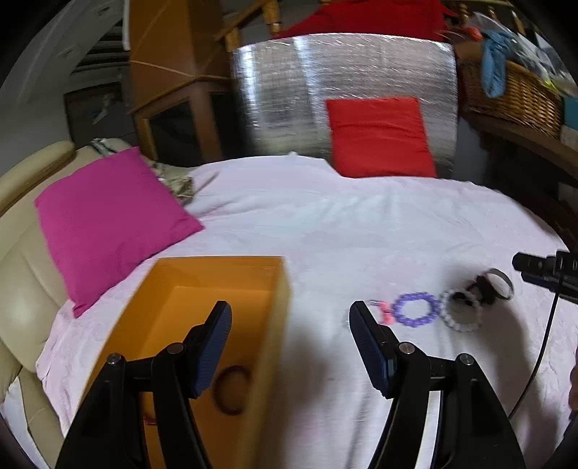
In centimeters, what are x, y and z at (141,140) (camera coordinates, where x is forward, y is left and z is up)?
(80.6, 70.8, 51.4)

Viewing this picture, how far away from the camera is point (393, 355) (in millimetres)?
69

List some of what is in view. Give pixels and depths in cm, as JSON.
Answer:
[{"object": "orange box", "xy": [217, 281], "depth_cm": 29.5}]

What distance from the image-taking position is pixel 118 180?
417mm

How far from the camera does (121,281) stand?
377 mm

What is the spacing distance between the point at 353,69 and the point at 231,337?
1.006m

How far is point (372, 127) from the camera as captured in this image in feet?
2.323

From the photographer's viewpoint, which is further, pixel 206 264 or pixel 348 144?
pixel 348 144

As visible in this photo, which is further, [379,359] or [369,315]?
[369,315]

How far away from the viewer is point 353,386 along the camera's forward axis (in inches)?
6.99

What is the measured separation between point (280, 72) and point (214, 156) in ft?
1.564

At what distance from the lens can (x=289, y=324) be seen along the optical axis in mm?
254

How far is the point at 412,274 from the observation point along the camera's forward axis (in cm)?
27.6

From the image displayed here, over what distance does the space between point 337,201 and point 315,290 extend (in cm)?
28.0

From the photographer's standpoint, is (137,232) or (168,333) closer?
(168,333)

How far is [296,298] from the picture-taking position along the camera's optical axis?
287mm

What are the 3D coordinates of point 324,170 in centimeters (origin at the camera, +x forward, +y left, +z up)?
(60.3, -10.3, 21.9)

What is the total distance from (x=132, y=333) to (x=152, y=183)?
411 mm
